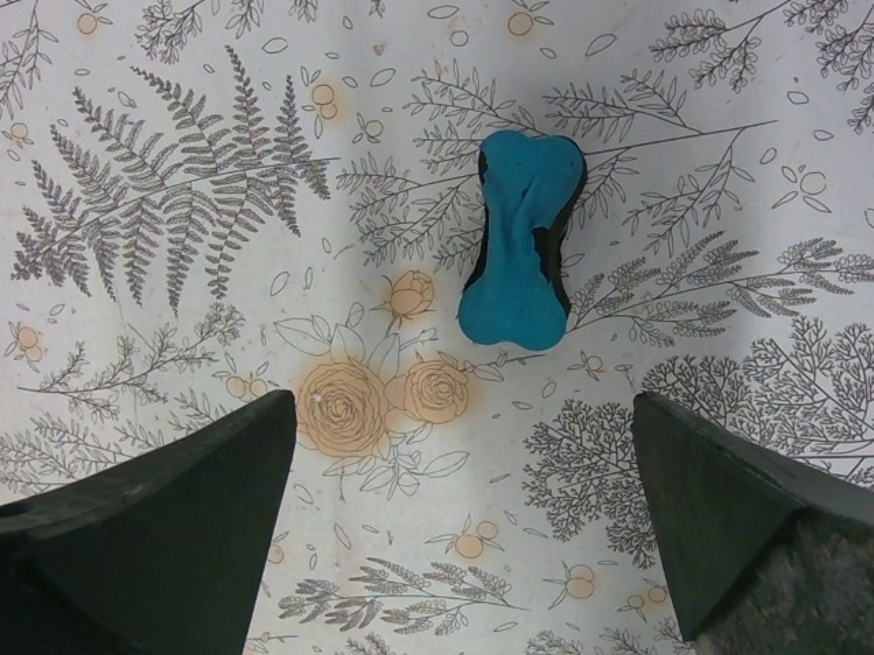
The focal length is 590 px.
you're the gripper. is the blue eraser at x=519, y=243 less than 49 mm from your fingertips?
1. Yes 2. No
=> 2
